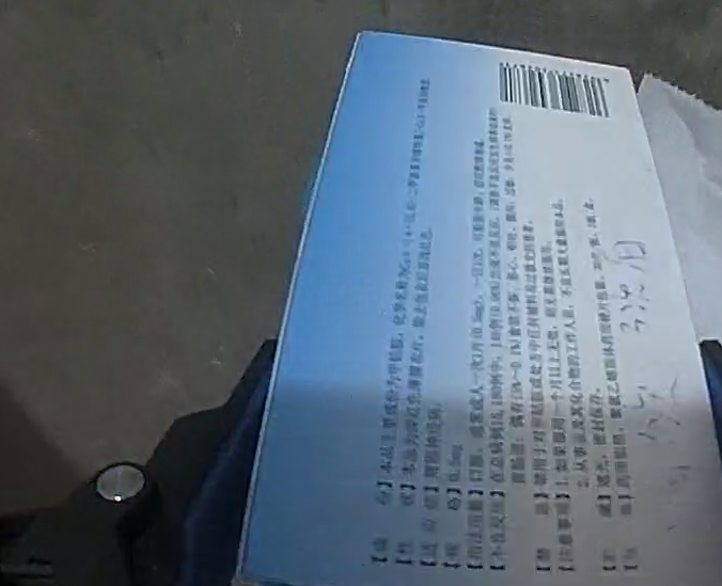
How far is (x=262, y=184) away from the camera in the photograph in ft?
2.063

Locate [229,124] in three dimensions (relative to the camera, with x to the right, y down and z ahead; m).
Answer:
(-0.138, -0.167, 0.647)

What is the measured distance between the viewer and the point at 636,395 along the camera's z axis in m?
0.096

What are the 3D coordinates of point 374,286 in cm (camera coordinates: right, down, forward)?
(0.2, -0.1, 10.9)

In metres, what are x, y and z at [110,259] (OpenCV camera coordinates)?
(-0.240, -0.024, 0.593)

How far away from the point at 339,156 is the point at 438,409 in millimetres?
57

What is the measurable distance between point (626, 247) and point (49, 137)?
2.161ft

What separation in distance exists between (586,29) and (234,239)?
496mm

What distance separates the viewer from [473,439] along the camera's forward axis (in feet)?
0.304

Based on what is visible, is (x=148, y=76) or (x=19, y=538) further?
(x=148, y=76)

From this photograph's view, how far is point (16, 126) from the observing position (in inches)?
24.73

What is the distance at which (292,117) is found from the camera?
65.5cm

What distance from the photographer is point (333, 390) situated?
9.8 centimetres

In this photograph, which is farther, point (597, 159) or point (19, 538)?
point (597, 159)

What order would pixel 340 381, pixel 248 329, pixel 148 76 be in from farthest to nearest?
pixel 148 76 → pixel 248 329 → pixel 340 381

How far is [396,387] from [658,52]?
794mm

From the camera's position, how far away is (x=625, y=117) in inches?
5.25

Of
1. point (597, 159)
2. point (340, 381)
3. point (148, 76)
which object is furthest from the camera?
point (148, 76)

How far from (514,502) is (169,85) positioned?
66.1 centimetres

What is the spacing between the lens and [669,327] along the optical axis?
10.4 centimetres

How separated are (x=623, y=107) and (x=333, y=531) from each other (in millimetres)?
110

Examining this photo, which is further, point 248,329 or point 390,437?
point 248,329

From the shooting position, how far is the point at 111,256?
0.594m
